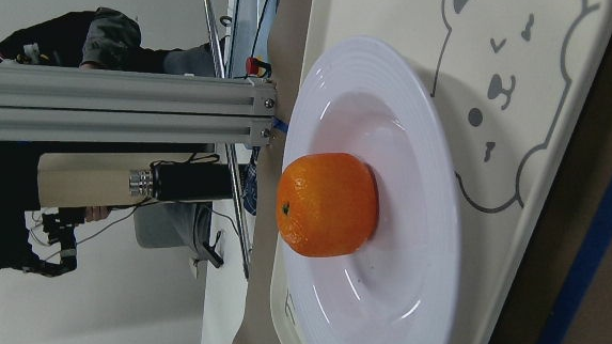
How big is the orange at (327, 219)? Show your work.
Physical size ≈ 6.6 cm
Edges: (327, 153), (327, 255)
Size in pixels = 255 − 153 = 102 px
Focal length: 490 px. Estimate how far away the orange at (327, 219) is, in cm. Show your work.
Depth = focal length × physical size ÷ size in pixels = 490 × 6.6 ÷ 102 = 31.7 cm
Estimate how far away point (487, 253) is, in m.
0.23
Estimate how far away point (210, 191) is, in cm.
93.8
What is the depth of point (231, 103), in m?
0.49
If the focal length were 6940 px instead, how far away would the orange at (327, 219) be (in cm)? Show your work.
Depth = focal length × physical size ÷ size in pixels = 6940 × 6.6 ÷ 102 = 449.1 cm
